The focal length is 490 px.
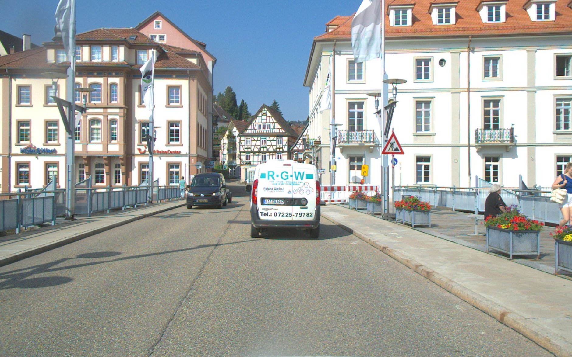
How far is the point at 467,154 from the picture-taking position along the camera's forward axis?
3271 cm

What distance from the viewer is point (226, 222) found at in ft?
54.5

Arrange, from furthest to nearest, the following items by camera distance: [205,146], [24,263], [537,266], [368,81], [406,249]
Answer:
[205,146] → [368,81] → [406,249] → [24,263] → [537,266]

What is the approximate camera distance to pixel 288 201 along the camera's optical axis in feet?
39.3

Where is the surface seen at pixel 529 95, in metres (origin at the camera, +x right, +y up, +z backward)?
(16.04, 5.27, -32.21)

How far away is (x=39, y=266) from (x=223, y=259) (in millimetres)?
3141

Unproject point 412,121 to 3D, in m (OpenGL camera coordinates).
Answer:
(8.58, 3.69, -33.12)

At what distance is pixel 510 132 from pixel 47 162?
37.0 m

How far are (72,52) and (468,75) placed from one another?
25240 millimetres

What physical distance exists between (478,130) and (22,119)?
3734 centimetres

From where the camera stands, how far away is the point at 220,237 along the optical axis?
40.6ft

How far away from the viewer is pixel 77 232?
12.8 metres

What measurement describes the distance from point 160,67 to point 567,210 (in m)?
37.2

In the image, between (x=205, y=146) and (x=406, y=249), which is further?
(x=205, y=146)

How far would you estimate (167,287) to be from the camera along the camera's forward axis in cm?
669

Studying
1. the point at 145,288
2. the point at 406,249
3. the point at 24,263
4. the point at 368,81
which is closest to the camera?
the point at 145,288

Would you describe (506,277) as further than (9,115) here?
No

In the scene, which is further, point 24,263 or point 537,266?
point 24,263

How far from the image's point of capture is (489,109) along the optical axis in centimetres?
3267

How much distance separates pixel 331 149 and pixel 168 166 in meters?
18.7

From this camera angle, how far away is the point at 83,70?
42.0 m

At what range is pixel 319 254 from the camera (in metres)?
9.58

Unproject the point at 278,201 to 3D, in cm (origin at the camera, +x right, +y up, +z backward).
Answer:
(-18, -53, -1204)
